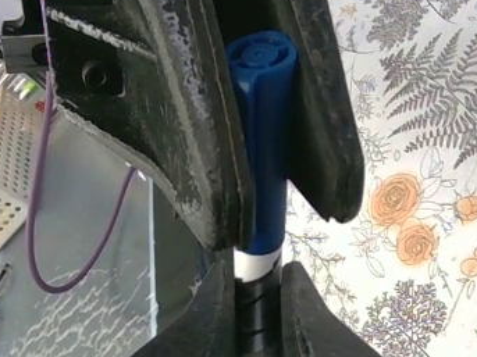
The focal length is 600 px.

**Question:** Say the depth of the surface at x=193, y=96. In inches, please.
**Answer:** 3.7 inches.

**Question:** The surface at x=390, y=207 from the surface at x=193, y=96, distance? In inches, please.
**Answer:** 12.8 inches.

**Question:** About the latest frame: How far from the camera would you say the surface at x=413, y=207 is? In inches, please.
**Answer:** 15.1 inches.

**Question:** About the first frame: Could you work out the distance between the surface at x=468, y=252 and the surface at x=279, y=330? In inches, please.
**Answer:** 9.5 inches.

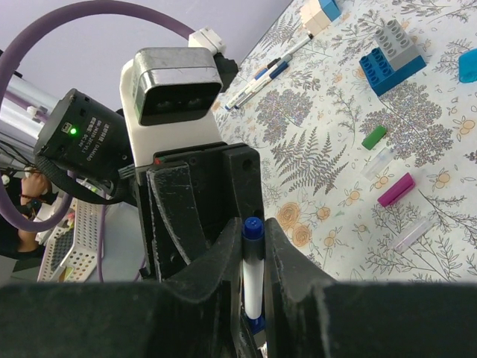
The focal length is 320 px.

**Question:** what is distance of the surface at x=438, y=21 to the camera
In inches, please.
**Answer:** 15.3 inches.

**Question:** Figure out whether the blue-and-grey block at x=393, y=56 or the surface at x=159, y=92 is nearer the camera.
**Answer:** The surface at x=159, y=92.

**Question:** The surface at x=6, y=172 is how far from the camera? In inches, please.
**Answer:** 34.1 inches.

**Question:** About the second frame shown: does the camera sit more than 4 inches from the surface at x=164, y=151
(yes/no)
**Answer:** Yes.

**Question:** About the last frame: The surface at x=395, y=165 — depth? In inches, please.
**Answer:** 13.5 inches.

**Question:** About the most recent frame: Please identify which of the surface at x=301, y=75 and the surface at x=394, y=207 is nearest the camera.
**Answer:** The surface at x=394, y=207.

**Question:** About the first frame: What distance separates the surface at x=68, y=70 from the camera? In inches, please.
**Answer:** 5.8 inches.

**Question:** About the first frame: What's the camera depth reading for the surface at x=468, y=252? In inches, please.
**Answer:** 13.4 inches.

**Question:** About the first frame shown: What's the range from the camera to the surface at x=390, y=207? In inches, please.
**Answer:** 15.7 inches.

